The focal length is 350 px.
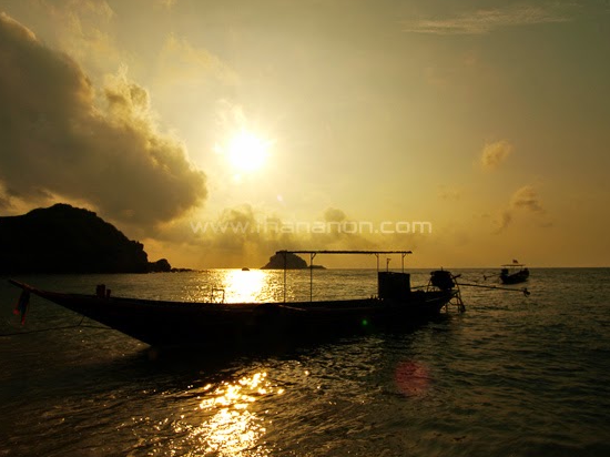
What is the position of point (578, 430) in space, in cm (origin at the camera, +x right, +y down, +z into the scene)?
(672, 498, 858)

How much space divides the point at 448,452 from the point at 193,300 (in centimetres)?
5716

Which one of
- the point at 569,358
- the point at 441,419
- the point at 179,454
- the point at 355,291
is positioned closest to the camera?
the point at 179,454

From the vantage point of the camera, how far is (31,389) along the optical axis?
38.2 feet

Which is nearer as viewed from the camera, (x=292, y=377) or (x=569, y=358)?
(x=292, y=377)

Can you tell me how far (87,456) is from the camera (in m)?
7.25

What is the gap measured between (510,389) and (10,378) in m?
17.5

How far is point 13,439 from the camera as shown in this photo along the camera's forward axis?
8009 millimetres

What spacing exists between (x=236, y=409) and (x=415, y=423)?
188 inches

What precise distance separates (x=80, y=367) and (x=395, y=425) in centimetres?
1297

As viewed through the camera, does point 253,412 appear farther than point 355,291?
No

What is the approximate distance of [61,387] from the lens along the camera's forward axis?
1197 centimetres

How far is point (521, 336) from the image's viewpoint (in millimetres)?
21766

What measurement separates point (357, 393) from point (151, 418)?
607cm

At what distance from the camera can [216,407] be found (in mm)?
9926

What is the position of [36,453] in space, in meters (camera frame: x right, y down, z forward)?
(-5.60, 4.69, 7.39)

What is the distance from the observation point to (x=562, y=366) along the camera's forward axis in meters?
14.7

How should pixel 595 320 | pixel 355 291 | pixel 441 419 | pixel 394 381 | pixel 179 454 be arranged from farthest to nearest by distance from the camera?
pixel 355 291 → pixel 595 320 → pixel 394 381 → pixel 441 419 → pixel 179 454

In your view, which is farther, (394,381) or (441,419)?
(394,381)

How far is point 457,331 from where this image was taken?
2422 centimetres

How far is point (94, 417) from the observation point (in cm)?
928

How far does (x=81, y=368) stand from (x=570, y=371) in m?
19.8

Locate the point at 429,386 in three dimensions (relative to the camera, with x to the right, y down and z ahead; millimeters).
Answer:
(4240, 5378, 11913)
